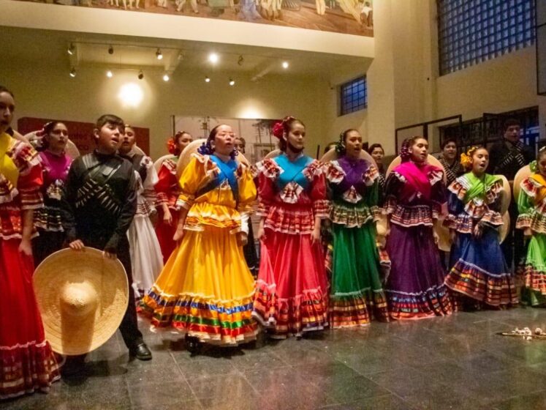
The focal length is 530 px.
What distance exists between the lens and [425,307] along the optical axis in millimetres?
4823

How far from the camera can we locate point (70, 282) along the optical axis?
10.7ft

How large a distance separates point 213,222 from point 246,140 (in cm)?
889

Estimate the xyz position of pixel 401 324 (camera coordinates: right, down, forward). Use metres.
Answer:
(1.10, 1.02, 4.54)

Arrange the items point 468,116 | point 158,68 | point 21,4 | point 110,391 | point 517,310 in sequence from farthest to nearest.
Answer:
point 158,68 > point 468,116 > point 21,4 > point 517,310 > point 110,391

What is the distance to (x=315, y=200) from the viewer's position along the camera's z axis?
4.30m

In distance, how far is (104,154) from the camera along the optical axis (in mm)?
3459

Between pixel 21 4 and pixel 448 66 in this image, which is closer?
pixel 21 4

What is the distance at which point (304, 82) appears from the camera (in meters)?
13.3

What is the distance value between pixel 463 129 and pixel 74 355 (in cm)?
877

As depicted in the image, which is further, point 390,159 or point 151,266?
point 390,159

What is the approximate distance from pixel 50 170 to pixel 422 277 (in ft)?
10.9

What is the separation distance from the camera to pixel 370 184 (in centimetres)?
457

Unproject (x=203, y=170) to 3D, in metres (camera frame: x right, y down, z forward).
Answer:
(-0.50, -0.25, 3.84)

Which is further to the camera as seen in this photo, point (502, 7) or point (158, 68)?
point (158, 68)

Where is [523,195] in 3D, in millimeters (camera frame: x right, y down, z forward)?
(2520, -99, 5323)

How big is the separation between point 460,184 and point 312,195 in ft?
5.67

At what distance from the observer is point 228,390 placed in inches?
121

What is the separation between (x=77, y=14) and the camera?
8.59 metres

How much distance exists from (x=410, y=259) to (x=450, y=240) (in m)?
0.89

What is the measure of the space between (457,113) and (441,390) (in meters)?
8.25

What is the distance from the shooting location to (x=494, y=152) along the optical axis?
626 centimetres

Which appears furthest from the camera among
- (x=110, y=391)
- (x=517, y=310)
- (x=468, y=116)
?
(x=468, y=116)
